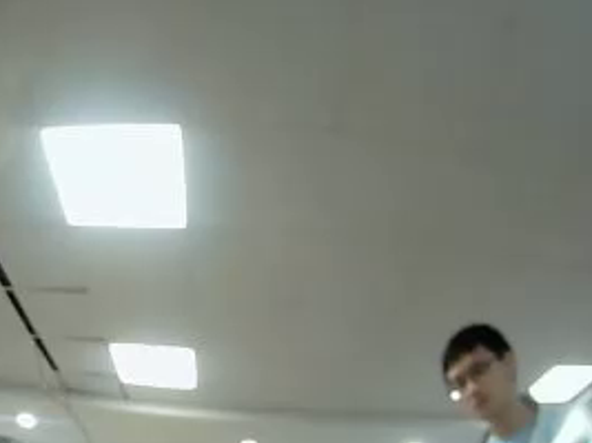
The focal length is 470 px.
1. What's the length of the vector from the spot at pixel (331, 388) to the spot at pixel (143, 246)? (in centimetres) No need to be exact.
about 201 centimetres
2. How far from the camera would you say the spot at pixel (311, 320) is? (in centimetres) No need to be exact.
about 285 centimetres
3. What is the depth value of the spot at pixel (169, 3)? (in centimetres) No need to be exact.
about 145 centimetres
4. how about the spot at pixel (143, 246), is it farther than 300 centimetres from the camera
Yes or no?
no
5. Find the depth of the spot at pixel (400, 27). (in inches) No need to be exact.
about 62 inches
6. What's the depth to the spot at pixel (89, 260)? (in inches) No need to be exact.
about 93 inches
